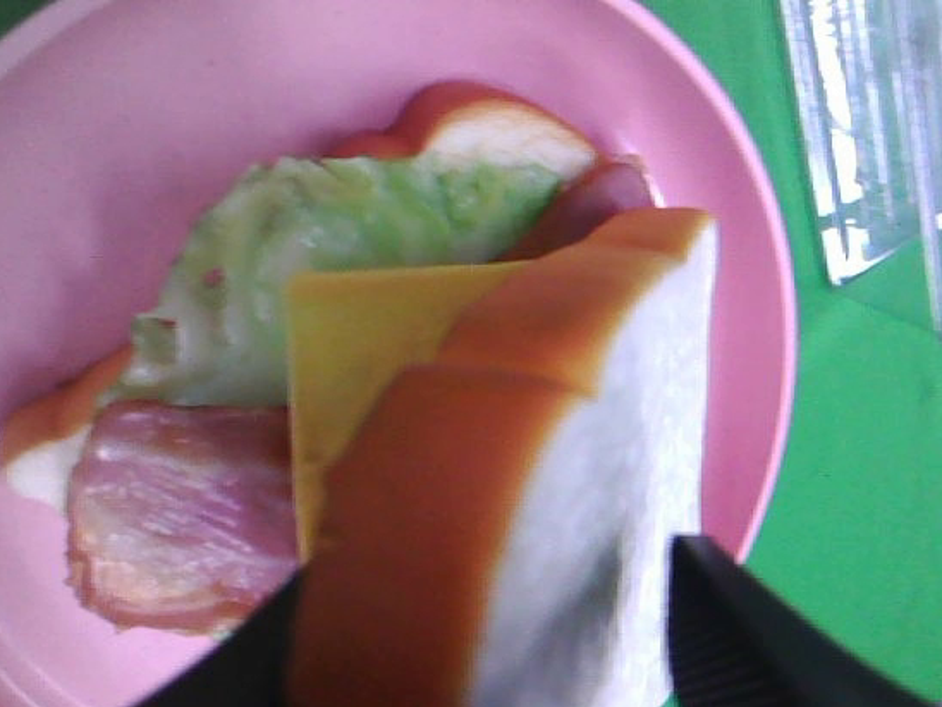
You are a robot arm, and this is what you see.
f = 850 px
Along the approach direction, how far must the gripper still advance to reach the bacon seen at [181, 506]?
approx. 3.3 centimeters
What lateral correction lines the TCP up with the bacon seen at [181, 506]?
5.8 centimeters to the left
